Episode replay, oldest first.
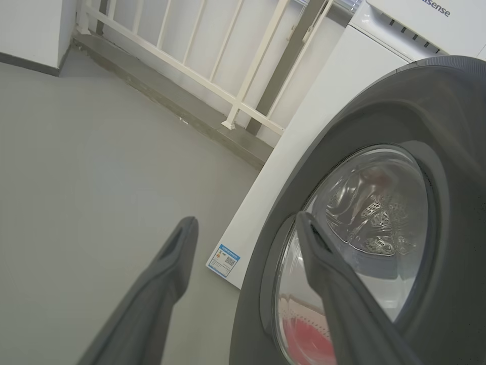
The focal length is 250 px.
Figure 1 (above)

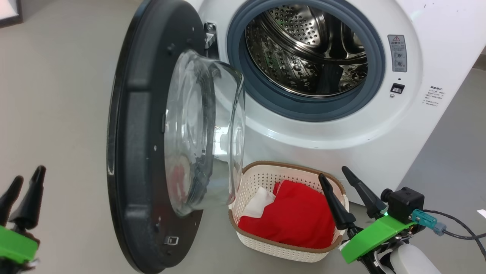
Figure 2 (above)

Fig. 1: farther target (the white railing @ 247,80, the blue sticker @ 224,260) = The white railing.
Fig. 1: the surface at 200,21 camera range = 1.112 m.
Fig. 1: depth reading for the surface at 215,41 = 1.134 m.
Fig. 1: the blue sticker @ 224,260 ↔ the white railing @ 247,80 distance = 0.809 m.
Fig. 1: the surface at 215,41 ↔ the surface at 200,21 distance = 0.105 m.
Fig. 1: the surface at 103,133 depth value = 0.928 m.
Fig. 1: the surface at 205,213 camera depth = 0.863 m.
